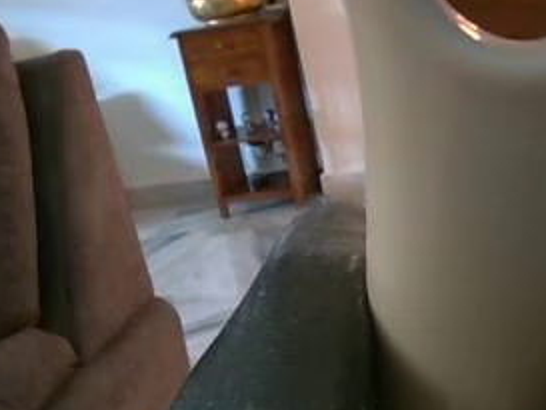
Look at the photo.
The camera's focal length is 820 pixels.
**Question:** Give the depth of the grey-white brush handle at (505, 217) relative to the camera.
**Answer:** 0.06 metres

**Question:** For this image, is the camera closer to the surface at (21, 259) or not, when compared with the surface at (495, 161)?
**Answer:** No

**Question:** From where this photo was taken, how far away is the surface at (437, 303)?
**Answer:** 0.06 metres

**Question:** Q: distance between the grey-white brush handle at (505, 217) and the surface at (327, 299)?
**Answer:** 0.02 metres

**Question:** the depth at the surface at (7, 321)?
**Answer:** 0.94 metres

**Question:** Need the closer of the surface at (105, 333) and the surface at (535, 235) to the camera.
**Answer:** The surface at (535, 235)

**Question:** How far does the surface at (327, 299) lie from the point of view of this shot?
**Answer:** 0.07 metres

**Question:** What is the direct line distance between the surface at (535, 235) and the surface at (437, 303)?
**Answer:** 0.01 metres

